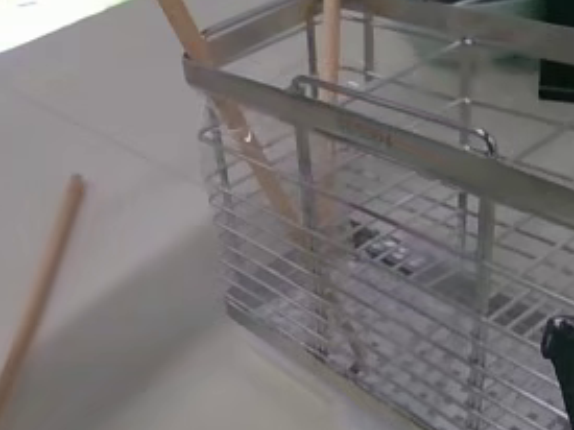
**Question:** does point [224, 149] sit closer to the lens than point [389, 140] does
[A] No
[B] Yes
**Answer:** A

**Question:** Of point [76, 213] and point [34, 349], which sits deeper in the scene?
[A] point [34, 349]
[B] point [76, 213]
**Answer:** B

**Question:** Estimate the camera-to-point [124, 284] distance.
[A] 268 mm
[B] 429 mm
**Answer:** B

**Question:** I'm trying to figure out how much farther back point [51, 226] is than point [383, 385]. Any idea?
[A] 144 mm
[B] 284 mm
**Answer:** A

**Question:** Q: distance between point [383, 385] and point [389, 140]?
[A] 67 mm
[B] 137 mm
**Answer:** B

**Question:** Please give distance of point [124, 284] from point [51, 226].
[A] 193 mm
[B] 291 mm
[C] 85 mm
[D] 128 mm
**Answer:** C

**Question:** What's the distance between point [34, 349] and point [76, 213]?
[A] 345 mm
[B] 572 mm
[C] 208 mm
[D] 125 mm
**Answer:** D

